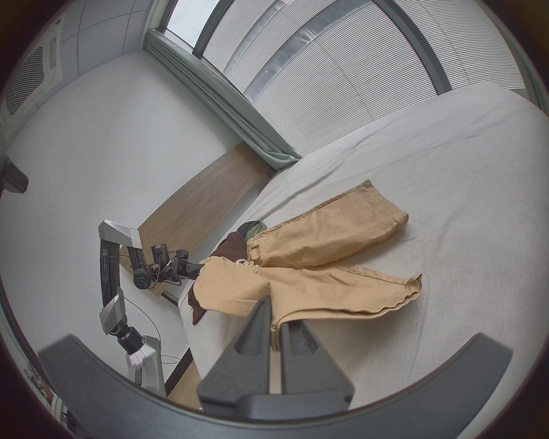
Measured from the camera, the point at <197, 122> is 1.124 meters away.
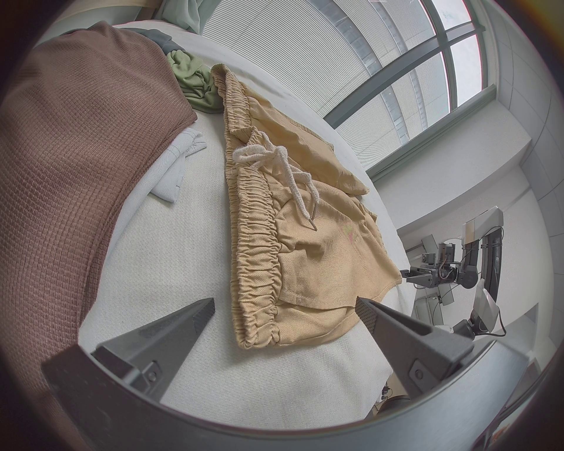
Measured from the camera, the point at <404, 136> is 1.371 meters away.
